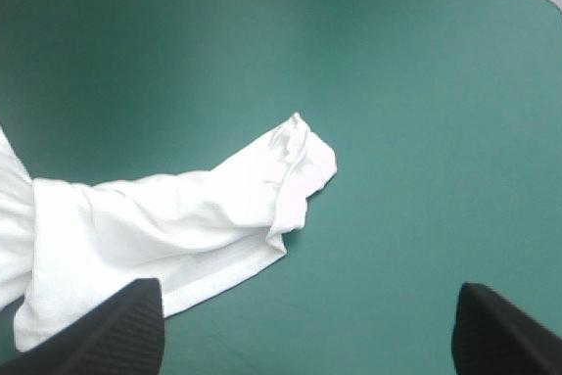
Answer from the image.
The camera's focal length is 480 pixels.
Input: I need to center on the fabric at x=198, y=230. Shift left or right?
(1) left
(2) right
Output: (1)
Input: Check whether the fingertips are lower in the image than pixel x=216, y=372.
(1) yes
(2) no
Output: (2)
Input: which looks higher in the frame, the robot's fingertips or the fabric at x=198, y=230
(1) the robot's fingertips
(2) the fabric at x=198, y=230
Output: (2)
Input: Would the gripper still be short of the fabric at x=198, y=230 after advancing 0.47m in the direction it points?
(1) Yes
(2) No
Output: (2)
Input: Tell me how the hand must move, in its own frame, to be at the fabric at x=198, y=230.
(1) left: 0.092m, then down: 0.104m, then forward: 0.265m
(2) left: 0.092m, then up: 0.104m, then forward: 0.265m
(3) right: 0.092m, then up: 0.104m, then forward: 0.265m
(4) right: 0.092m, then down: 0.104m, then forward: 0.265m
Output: (1)
